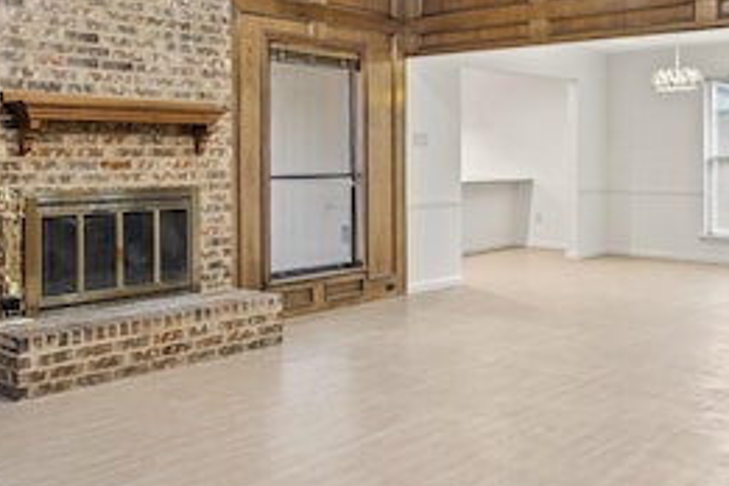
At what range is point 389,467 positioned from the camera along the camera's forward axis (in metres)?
3.74

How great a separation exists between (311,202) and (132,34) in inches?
92.7

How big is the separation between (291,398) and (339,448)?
85 centimetres

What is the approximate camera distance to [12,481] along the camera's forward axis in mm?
3464

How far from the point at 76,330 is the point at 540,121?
8.92 meters

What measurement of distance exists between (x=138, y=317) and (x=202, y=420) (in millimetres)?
1168

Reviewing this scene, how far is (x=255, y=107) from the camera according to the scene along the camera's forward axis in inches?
266

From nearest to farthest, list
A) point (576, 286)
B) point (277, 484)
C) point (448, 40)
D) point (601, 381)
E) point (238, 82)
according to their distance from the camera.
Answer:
point (277, 484), point (601, 381), point (238, 82), point (448, 40), point (576, 286)

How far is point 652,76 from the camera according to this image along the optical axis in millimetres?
11912

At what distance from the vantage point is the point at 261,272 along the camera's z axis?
6831 millimetres

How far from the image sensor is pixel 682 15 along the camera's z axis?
660 cm

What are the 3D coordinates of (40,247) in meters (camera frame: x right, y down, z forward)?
(-1.93, 0.02, 5.15)

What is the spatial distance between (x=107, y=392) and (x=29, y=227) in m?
1.10

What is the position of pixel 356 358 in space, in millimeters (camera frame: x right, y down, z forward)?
(-74, 726, 5764)

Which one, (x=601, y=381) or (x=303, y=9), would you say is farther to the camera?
(x=303, y=9)

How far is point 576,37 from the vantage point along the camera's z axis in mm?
7190

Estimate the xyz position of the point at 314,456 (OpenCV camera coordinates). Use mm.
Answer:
(-227, 897, 3851)

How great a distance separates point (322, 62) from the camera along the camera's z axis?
7.49 metres

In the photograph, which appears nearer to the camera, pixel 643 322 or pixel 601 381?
pixel 601 381

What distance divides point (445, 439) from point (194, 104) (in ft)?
9.70

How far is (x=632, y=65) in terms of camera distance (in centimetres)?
1209

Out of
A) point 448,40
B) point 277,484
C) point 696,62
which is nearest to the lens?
point 277,484

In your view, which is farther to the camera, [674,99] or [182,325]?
[674,99]
